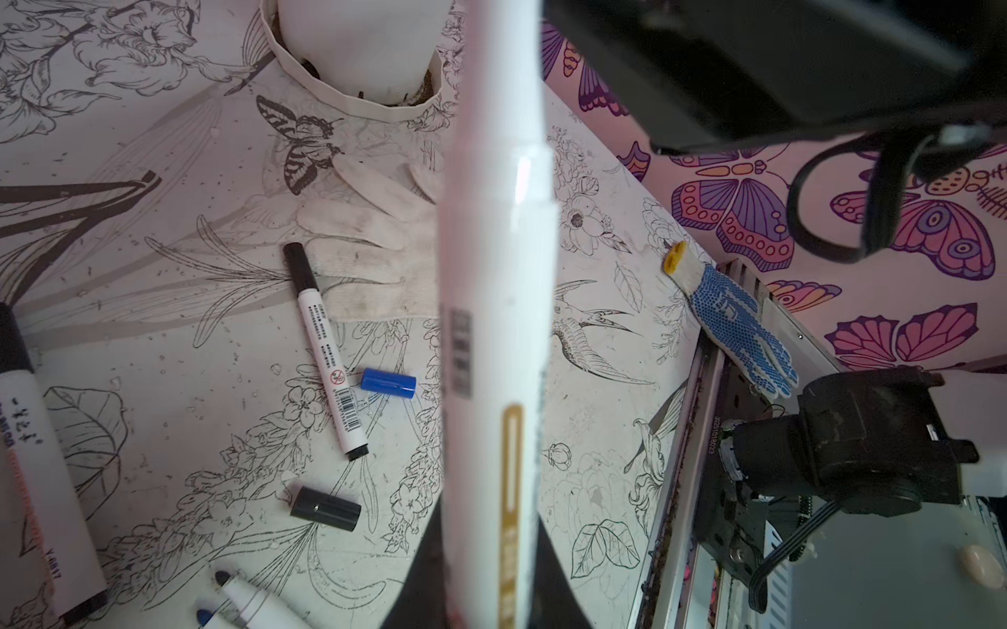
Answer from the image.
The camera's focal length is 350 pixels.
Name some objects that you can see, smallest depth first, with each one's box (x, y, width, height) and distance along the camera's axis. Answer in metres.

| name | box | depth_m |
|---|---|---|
| black pen cap | [291, 487, 70, 44] | 0.186 |
| white marker pen | [283, 243, 86, 218] | 0.206 |
| blue pen cap | [360, 368, 56, 30] | 0.227 |
| black pen cap | [283, 242, 35, 53] | 0.231 |
| white glove | [297, 155, 141, 166] | 0.267 |
| white plant pot | [278, 0, 173, 105] | 0.287 |
| white plant pot | [260, 0, 183, 123] | 0.308 |
| blue dotted glove | [665, 242, 134, 157] | 0.440 |

